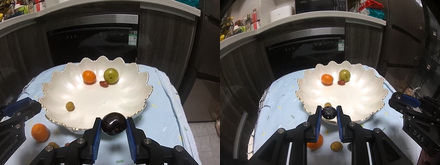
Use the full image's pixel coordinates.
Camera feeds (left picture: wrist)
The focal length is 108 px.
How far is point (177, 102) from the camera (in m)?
0.278
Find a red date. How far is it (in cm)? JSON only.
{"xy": [103, 84], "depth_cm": 32.8}
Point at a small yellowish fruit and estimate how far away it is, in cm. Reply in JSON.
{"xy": [70, 106], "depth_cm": 25.5}
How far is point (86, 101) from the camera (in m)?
0.289
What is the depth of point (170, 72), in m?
0.610
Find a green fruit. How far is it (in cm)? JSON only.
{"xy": [111, 76], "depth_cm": 32.2}
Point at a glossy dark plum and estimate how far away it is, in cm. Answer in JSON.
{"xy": [114, 126], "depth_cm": 10.9}
